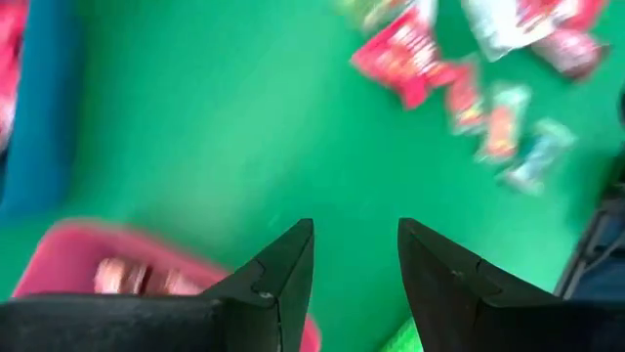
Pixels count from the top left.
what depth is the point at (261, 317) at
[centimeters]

5.0 cm from the camera.

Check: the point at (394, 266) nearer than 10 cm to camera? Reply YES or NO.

NO

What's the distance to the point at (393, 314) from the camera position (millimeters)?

About 286 mm.

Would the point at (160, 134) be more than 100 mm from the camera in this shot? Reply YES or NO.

YES

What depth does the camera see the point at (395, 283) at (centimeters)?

About 28.8 cm.

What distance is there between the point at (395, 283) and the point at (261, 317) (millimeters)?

It's about 262 mm.

